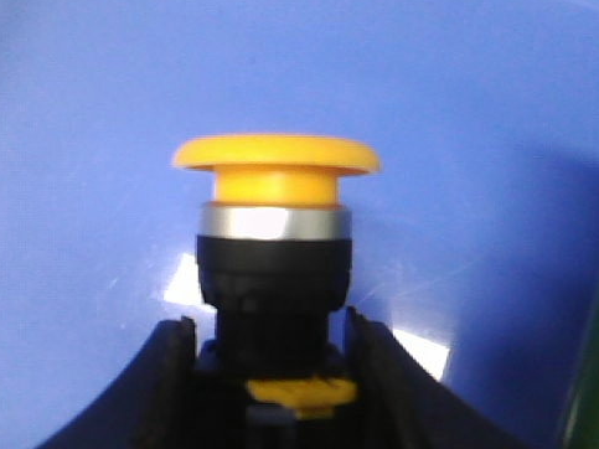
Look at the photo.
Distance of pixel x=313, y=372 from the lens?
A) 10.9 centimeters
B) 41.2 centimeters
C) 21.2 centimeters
A
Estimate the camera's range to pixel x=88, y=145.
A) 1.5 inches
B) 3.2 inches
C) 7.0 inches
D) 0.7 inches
C
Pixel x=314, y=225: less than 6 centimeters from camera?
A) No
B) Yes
A
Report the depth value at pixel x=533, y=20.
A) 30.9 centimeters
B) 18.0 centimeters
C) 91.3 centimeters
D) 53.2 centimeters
B
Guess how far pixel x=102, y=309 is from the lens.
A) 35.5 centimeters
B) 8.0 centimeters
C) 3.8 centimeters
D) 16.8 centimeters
D
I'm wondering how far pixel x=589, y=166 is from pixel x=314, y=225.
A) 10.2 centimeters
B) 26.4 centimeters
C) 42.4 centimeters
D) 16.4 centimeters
A
